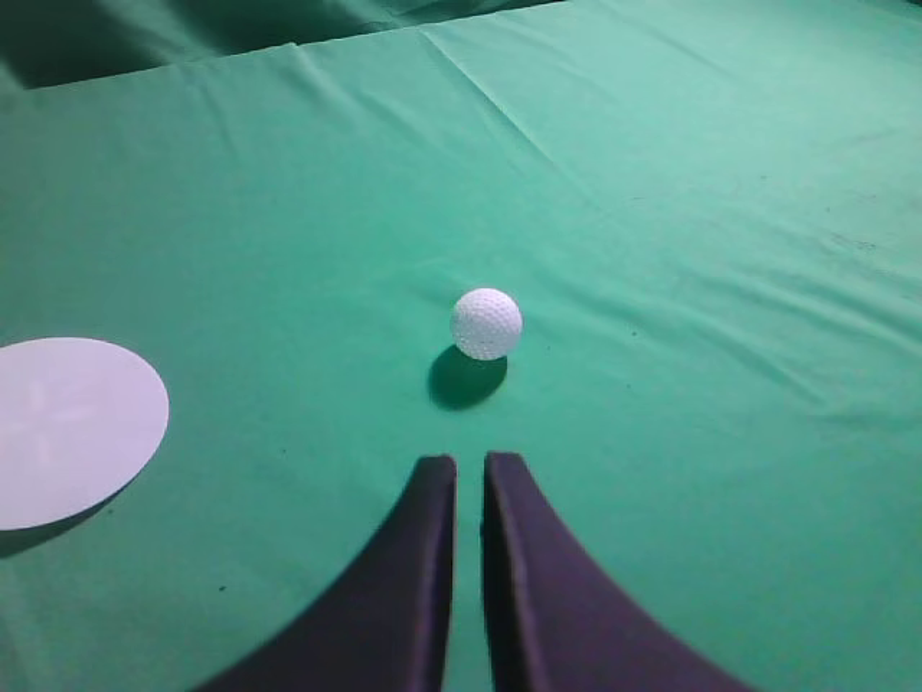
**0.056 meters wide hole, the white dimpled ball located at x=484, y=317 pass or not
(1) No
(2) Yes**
(2)

